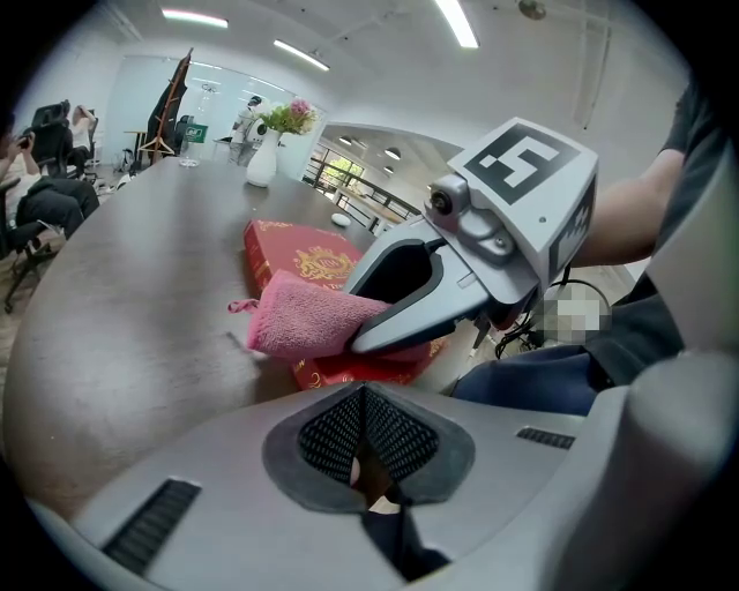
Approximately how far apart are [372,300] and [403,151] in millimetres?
5857

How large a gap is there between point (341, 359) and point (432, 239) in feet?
0.381

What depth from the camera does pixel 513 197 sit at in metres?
0.082

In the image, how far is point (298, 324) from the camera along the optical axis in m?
0.107

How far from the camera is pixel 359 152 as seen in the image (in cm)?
443.0

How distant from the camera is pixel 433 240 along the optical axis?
0.128 meters

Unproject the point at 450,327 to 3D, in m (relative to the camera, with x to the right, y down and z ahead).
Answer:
(0.061, 0.023, 0.116)

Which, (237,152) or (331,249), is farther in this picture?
(237,152)

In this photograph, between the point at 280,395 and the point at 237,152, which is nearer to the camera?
the point at 280,395

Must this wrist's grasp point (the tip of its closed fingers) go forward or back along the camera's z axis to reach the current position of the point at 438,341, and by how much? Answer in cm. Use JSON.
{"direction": "forward", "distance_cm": 8.6}

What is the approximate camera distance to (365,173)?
4.761 m

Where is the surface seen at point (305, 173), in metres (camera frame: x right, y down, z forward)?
(-1.826, -3.720, 4.527)

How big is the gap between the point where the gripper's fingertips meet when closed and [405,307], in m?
0.050

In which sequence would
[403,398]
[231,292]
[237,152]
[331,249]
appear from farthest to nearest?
[237,152]
[331,249]
[231,292]
[403,398]

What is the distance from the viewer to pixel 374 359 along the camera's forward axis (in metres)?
0.142

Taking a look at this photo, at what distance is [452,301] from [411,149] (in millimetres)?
5849

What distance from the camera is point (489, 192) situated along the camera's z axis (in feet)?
0.306

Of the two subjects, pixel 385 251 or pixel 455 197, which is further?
pixel 385 251

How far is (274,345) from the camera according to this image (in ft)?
0.326

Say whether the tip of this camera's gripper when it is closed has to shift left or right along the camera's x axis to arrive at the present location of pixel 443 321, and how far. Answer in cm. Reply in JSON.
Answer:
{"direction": "right", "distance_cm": 4.4}

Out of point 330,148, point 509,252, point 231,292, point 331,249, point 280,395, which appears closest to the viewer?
point 509,252

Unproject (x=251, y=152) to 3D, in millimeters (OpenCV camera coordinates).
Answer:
(-2055, -2573, 2268)

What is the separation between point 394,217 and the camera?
1953 mm

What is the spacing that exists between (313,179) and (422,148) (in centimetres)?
325.8

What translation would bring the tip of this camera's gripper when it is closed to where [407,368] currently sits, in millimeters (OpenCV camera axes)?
(29, 13, 38)

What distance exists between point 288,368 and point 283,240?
0.515ft

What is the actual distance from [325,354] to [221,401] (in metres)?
0.085
